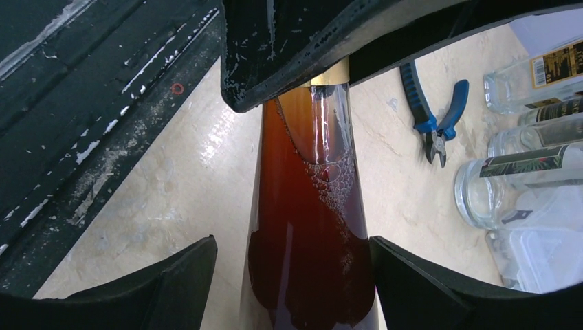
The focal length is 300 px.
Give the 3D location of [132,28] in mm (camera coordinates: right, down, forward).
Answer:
(-121, -103, 216)

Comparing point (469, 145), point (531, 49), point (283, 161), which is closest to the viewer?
point (283, 161)

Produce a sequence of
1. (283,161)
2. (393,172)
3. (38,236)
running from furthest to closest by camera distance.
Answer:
1. (393,172)
2. (38,236)
3. (283,161)

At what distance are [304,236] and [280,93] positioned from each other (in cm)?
4.9

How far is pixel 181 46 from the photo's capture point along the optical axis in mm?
235

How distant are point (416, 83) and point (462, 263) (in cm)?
23.3

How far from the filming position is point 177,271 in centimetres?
9.5

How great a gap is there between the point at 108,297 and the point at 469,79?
0.51m

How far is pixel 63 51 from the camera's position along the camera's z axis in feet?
0.63

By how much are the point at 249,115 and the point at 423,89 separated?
0.25 metres

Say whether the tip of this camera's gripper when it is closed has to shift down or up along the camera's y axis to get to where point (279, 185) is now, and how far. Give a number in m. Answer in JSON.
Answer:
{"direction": "up", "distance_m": 0.030}

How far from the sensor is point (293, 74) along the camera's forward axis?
0.254ft

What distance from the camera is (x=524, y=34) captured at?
553 mm

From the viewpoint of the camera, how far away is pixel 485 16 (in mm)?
69

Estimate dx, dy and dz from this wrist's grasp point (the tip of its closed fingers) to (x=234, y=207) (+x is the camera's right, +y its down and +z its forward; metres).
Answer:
(-0.048, -0.005, 0.095)

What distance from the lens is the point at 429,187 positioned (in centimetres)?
36.4

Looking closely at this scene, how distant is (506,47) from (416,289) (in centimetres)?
60.1

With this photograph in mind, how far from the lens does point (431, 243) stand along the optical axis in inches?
13.86

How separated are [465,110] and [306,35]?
43.6 cm

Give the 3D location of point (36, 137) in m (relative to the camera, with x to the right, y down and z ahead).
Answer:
(-0.160, -0.019, 0.181)

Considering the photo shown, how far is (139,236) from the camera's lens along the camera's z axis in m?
0.20

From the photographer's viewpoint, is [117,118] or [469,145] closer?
[117,118]

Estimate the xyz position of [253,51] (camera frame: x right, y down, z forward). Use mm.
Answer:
(-12, -32, 83)

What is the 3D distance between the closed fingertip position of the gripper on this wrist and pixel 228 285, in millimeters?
112

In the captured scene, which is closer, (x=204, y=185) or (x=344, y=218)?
(x=344, y=218)

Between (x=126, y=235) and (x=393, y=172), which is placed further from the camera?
(x=393, y=172)

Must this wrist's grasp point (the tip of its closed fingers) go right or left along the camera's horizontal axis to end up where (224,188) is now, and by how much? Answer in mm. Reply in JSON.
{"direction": "left", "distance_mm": 56}
